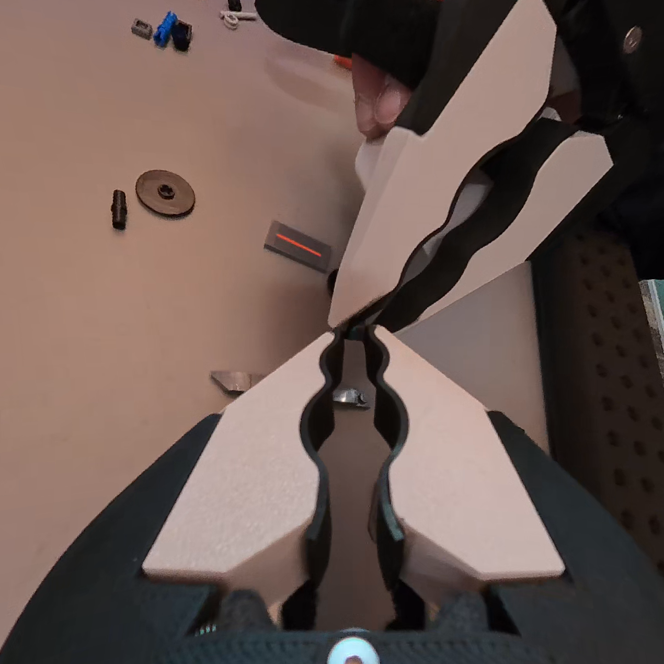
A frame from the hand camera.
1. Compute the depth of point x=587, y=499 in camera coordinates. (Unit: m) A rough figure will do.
0.07 metres
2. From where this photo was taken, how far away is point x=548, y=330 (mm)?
260 millimetres
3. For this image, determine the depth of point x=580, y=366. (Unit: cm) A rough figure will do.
24 centimetres
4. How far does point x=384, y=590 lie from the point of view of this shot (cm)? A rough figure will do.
16 centimetres
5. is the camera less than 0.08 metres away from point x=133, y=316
no
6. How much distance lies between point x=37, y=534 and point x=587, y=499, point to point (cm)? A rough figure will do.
15 centimetres
